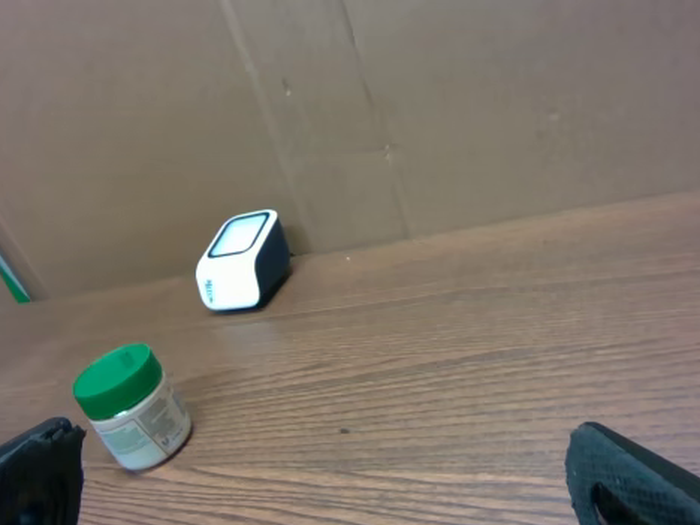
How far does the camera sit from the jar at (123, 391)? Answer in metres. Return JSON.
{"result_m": 0.366}
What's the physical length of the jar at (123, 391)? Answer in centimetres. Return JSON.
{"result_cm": 10.0}
